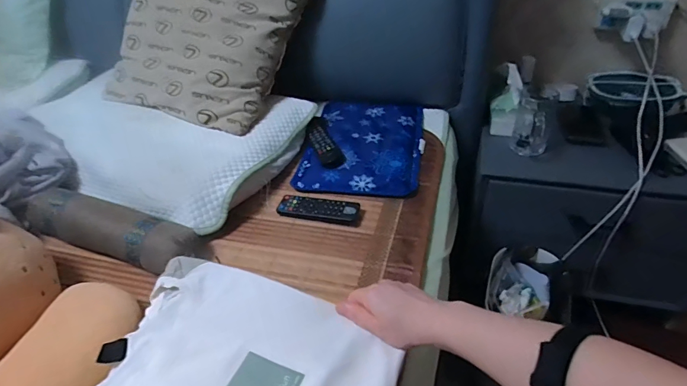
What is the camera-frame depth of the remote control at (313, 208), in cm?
75.1
